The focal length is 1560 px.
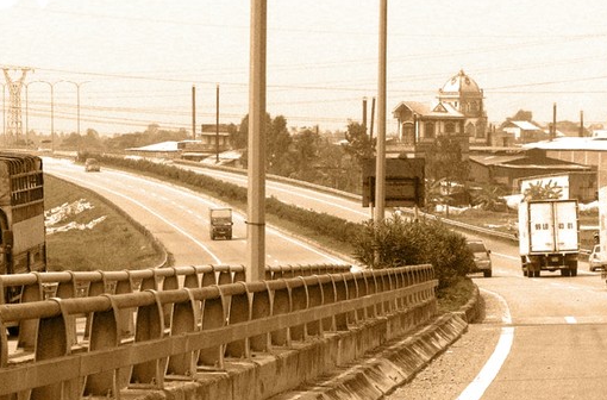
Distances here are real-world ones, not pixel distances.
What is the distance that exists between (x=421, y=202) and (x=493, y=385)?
77.4 feet

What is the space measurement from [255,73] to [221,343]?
19.9 ft

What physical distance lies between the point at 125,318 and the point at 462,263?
36.1m

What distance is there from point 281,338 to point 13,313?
7.66 meters

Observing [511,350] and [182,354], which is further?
[511,350]

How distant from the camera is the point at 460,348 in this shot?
2612cm

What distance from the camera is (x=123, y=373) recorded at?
1093 centimetres

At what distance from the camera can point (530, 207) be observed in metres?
74.5

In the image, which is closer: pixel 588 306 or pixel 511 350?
pixel 511 350

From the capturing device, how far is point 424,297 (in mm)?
30771

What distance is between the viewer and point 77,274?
1657cm

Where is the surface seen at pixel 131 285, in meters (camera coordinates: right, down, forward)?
(-1.95, 0.97, 17.69)

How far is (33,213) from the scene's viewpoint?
37279mm

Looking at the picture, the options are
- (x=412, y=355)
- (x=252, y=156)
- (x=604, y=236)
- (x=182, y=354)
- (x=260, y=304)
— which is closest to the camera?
(x=182, y=354)

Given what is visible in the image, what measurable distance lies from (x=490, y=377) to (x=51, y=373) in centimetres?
1190

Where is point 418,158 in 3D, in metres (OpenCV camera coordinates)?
(3.18, -1.14, 43.09)

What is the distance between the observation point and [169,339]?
11205 mm

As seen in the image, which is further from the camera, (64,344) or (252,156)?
(252,156)

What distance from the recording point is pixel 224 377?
12304mm

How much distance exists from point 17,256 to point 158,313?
22545 millimetres

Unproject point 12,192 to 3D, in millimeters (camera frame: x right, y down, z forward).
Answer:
(-6335, -168, 34032)

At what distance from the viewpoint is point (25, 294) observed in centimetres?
1479

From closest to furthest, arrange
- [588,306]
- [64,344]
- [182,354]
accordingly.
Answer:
[64,344] → [182,354] → [588,306]
